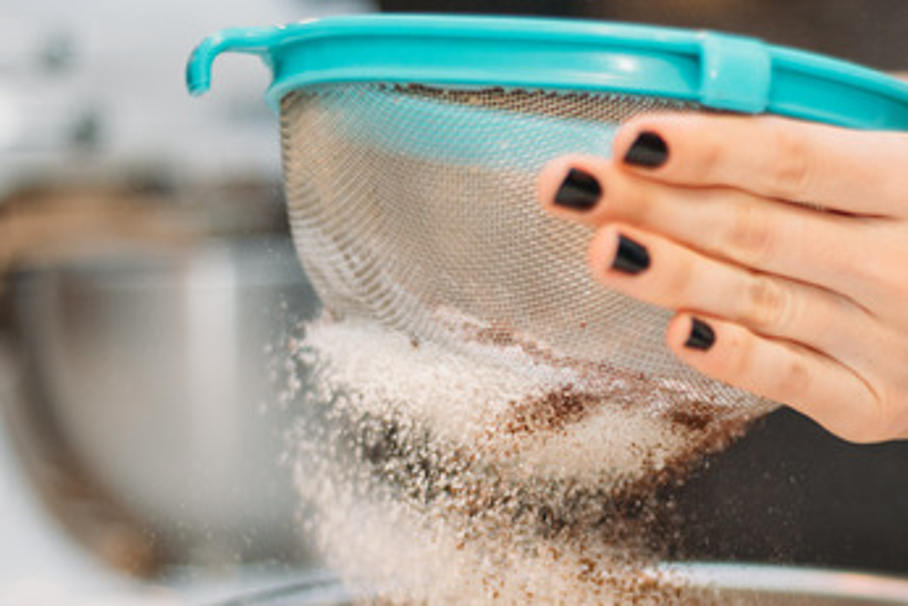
Please give distance of the metal bowl rim at (x=707, y=570) from the sieve at (x=481, y=150). I need it in meters. Looks like 0.172 m.
Please give distance of the spot at (x=691, y=224) from the spot at (x=418, y=604). I need it in meters. Looks like 0.200 m.
Please give distance of the metal mixer bowl at (x=158, y=371) from the spot at (x=788, y=255). I need it in meters. Looks like 0.764 m.
Need the closer of the metal bowl rim at (x=707, y=570) and the metal mixer bowl at (x=158, y=371) to the camera. Closer: the metal bowl rim
Which of these two is further from the camera: the spot at (x=418, y=604), the spot at (x=751, y=305)? The spot at (x=418, y=604) is further.
